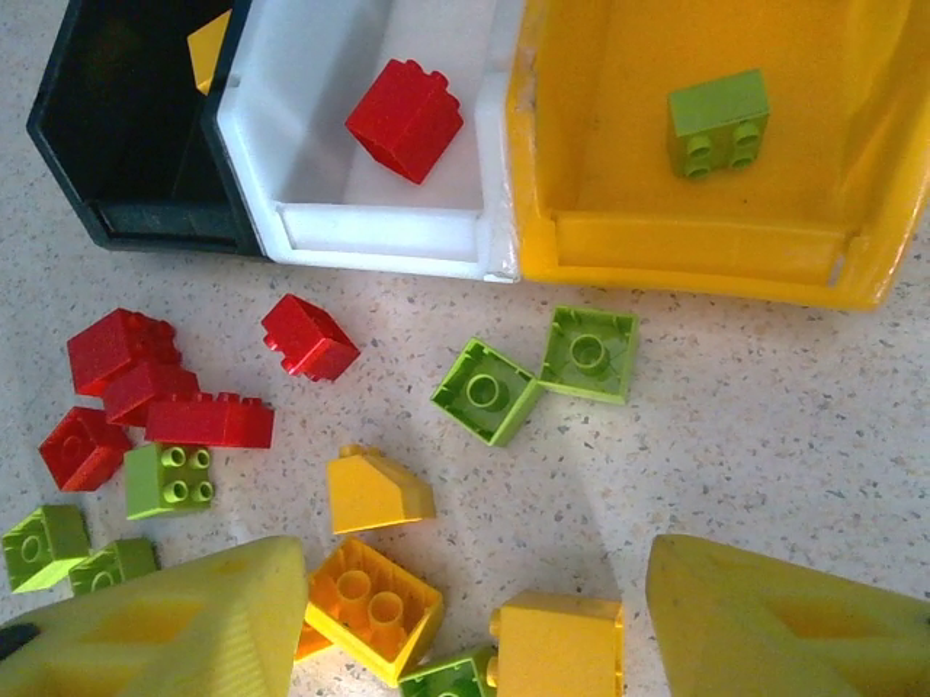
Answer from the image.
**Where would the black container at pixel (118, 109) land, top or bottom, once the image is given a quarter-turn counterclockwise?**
bottom

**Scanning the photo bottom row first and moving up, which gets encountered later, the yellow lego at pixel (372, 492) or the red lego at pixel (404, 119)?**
the red lego

